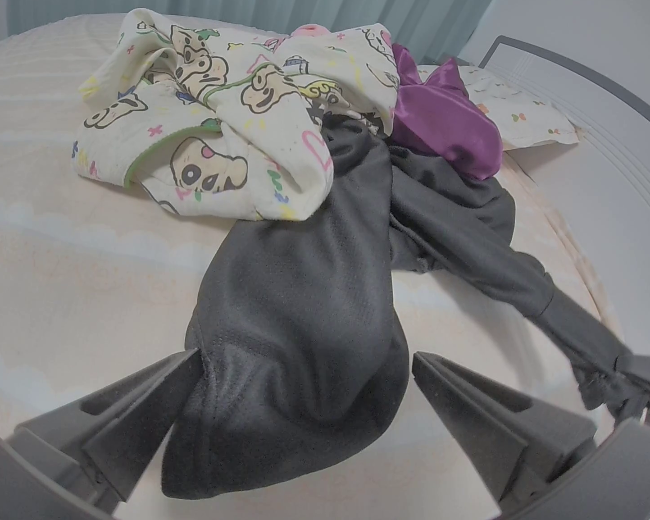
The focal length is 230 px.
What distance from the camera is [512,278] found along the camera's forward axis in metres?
0.125

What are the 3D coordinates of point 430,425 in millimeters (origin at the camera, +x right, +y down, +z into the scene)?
(52, 81, 97)

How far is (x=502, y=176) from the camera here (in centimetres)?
44.8

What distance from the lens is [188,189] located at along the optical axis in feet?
0.317

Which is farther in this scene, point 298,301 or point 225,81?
point 225,81

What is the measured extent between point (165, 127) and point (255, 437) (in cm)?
14.3

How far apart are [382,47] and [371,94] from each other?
8.9 cm

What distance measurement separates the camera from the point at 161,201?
0.325 ft

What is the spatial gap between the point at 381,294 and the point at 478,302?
10.7cm

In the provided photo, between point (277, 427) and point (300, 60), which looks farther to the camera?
point (300, 60)

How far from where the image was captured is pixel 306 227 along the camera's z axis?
115mm

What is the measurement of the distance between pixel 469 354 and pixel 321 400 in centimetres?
10.3

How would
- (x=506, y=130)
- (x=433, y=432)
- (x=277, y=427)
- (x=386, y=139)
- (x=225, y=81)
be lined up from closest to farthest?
(x=277, y=427) < (x=433, y=432) < (x=225, y=81) < (x=386, y=139) < (x=506, y=130)

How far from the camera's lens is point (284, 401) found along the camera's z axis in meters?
0.079

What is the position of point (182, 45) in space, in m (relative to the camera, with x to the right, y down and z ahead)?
(-0.109, -0.167, 0.118)

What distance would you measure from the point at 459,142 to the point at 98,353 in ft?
0.782

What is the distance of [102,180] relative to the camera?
0.092 m

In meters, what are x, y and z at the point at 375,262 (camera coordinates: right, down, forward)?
(0.025, 0.001, 0.114)

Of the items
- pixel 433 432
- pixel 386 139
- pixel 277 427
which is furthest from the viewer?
pixel 386 139

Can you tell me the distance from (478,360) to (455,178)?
0.130 metres

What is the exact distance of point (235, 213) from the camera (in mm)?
103

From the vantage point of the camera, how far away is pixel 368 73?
0.136 metres
